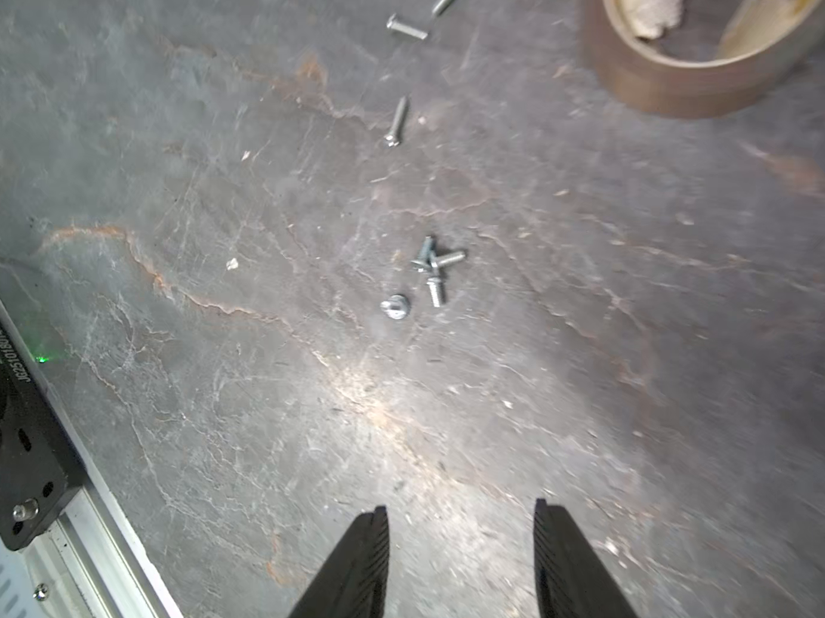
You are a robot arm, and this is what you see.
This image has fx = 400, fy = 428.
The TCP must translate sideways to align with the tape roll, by 7.9 cm right.
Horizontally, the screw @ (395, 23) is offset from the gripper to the left.
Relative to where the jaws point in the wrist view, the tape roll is 9.3 cm up.
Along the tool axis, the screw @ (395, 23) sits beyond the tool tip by 18.6 cm.
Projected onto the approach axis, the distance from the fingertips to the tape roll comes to 12.3 cm.
